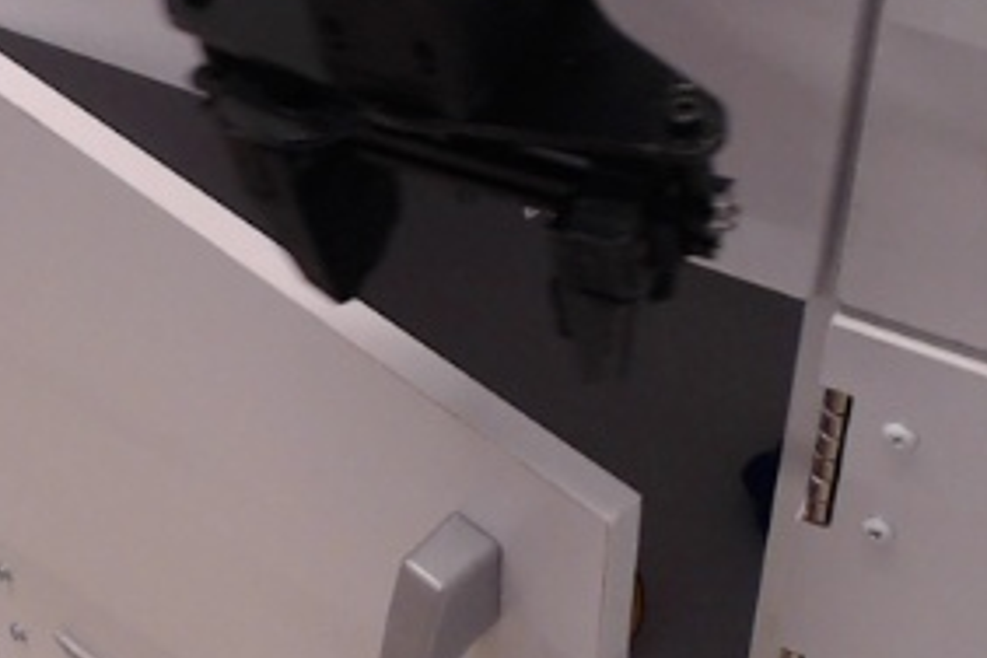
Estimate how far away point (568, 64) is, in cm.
34.2
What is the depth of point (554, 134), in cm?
33.4
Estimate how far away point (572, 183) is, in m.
0.35
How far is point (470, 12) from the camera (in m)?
0.33
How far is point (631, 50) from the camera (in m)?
0.34
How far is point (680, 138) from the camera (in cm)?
32.8
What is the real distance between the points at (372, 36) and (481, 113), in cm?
2.2
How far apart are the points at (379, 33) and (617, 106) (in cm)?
3.9
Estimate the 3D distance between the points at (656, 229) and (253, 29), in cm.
7.6
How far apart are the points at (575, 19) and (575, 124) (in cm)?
2.3
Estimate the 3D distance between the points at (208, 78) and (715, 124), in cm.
9.9
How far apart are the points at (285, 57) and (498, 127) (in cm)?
4.1
